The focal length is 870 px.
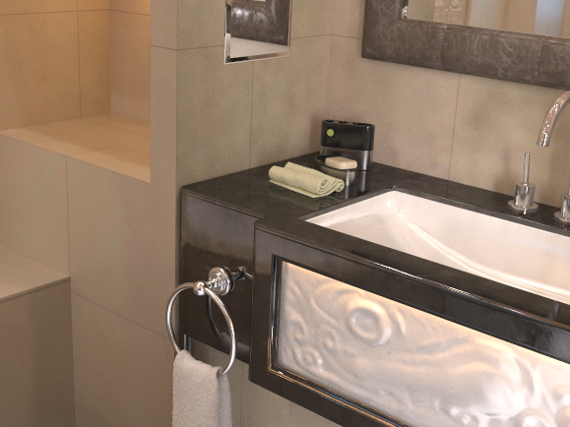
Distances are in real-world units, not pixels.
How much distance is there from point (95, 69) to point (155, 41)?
2.36 ft

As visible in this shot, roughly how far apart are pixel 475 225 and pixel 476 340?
445 millimetres

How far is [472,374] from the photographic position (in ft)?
4.58

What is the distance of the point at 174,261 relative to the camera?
6.12 ft

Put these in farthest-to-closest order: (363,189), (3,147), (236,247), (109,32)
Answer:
(109,32)
(3,147)
(363,189)
(236,247)

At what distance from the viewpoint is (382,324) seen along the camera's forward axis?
4.92 feet

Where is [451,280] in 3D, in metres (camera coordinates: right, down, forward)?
(0.26, 0.11, 1.39)

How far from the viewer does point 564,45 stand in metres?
1.69

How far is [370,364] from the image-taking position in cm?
154

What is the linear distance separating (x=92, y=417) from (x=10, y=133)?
0.75m

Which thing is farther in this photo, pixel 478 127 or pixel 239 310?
pixel 478 127

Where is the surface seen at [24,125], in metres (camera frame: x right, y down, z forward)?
(-0.69, -0.23, 2.29)

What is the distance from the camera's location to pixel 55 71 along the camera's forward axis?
233 cm

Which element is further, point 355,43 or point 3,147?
point 3,147

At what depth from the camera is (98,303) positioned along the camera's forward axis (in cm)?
209

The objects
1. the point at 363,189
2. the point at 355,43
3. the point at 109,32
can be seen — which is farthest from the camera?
the point at 109,32

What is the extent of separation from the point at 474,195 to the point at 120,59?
3.62ft

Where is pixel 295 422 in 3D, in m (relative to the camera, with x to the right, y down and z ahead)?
(0.03, 0.56, 2.33)

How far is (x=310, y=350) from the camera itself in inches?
64.1

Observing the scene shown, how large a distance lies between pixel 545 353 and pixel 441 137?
76 cm

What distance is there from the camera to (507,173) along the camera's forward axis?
73.2 inches

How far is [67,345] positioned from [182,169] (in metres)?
0.66

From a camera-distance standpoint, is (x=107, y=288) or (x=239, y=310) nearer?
(x=239, y=310)
